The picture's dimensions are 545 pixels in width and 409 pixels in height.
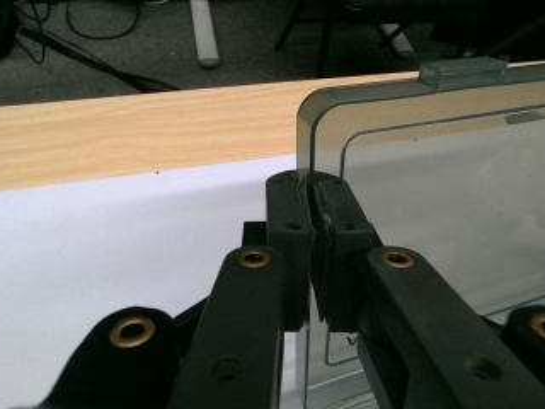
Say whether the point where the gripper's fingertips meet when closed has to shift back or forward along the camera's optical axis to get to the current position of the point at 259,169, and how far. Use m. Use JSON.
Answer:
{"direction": "forward", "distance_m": 0.152}

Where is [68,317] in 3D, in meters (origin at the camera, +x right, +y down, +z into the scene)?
(-0.108, 0.060, 0.198)

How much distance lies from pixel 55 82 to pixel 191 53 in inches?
17.20

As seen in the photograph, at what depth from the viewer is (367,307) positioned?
8.0cm

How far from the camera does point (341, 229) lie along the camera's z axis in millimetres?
83

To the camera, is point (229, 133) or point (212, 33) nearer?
point (229, 133)

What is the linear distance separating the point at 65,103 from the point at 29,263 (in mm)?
152

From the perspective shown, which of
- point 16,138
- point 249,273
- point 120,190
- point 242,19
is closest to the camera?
point 249,273

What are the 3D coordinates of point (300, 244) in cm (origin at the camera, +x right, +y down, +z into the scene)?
(0.6, 0.9, 8.5)

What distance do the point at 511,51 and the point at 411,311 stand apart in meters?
1.556

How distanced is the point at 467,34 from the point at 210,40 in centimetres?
80.9

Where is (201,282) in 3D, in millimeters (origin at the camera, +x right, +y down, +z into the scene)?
(-41, 45, 216)

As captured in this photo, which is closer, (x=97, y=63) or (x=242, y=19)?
(x=97, y=63)

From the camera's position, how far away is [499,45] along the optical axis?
1265mm

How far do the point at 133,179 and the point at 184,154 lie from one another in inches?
2.09

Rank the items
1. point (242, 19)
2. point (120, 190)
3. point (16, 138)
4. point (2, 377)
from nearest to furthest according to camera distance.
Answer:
point (2, 377), point (120, 190), point (16, 138), point (242, 19)

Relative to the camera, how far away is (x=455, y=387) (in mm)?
47

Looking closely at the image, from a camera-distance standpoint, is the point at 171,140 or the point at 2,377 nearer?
the point at 2,377

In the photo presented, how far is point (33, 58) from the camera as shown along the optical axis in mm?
1176

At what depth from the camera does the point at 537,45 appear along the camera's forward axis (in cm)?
120.7

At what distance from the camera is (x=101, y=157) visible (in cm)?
28.0

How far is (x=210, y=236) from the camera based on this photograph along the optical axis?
0.761 feet

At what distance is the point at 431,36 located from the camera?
1424 mm

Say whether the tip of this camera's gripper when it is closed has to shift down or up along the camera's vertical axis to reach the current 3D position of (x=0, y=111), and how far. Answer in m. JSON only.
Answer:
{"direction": "up", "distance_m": 0.075}

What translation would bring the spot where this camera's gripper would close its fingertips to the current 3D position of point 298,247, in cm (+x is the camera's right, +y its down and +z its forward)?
(-0.6, 0.8, -2.7)

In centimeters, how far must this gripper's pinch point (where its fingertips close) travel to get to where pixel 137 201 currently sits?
16.2

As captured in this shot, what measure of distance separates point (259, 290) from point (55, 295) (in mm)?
182
